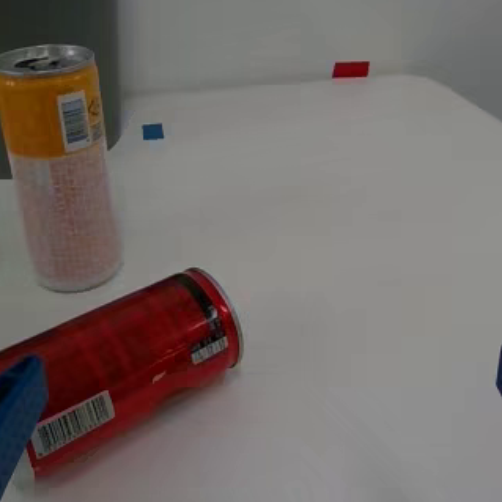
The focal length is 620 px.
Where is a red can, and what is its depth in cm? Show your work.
Location: (98, 376)
Opposite edges: (88, 313), (142, 418)
Apparent size = √((142 − 88)² + (418 − 313)²) = 118 px
True size ≈ 5.0 cm
Depth = focal length × true size ÷ apparent size = 620 × 5.0 ÷ 118 = 26.3 cm
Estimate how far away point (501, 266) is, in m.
0.387
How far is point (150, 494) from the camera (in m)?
0.245
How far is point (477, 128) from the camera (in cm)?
58.9
